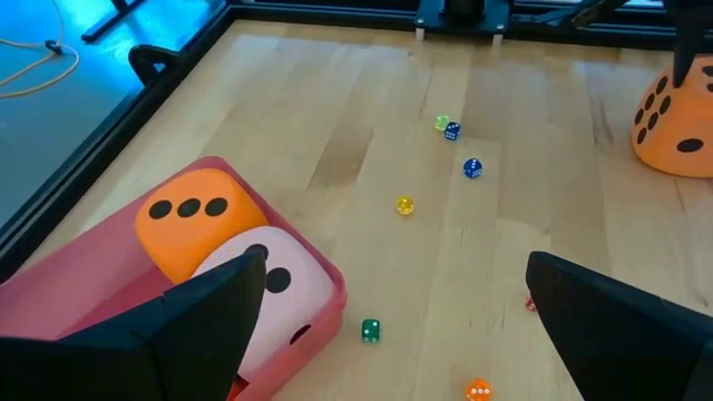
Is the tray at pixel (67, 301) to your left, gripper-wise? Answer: yes
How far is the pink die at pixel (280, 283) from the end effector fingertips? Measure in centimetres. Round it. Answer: 15 centimetres
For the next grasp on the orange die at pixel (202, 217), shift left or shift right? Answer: left
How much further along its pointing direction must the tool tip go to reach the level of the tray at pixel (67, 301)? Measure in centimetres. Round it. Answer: 16 centimetres
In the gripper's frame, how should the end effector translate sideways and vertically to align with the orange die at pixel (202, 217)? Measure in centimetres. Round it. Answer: left by 13 centimetres / down by 5 centimetres
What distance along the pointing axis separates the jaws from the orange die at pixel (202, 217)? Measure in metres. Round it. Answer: 0.16 metres
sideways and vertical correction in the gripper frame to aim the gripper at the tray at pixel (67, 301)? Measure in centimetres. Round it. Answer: left by 26 centimetres / down by 12 centimetres
